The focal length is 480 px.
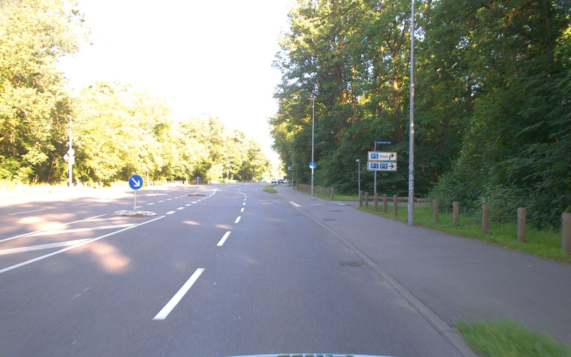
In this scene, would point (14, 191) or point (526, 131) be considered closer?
point (526, 131)

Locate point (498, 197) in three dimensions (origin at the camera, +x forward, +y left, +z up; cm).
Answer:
(1433, -622, -61)

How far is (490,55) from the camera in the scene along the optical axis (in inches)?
574

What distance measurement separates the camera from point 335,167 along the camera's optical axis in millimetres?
46694

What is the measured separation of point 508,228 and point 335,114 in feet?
115

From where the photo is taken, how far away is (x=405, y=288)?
6965 mm

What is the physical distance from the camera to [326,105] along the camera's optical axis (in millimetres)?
52017

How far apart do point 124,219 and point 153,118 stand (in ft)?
183

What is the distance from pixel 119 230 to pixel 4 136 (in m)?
32.5

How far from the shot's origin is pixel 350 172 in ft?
141

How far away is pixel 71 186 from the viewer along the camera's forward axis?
50041 millimetres

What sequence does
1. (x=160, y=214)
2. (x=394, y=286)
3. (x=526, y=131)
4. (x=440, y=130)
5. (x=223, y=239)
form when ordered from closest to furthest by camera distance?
1. (x=394, y=286)
2. (x=223, y=239)
3. (x=526, y=131)
4. (x=160, y=214)
5. (x=440, y=130)

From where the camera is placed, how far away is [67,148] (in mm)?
48011

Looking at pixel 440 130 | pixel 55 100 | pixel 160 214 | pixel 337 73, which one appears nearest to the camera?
pixel 160 214

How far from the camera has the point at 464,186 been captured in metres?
20.1

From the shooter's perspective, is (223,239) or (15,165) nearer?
(223,239)

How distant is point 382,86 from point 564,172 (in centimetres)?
3317

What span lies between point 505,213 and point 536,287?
22.7 feet

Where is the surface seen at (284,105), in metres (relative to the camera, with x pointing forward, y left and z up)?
(56.35, 0.71, 7.81)

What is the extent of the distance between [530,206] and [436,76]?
8.37 m

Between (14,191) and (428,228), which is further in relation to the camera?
(14,191)

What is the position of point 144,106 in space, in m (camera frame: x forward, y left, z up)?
(70.40, 21.41, 9.60)

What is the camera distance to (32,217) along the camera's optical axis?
56.1 feet
